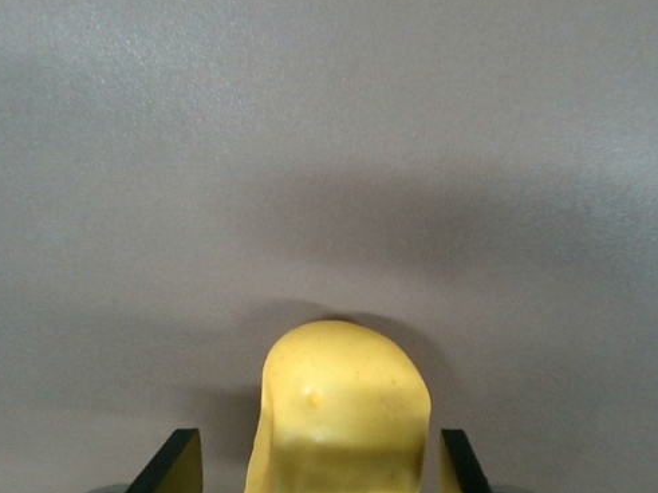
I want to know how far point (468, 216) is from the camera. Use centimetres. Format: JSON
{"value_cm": 16.6}
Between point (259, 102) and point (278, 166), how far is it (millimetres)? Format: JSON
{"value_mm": 20}
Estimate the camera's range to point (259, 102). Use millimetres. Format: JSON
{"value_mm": 164}
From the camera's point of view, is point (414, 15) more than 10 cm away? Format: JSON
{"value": true}
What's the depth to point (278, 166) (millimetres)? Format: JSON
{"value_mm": 167}
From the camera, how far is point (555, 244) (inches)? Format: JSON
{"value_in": 6.5}
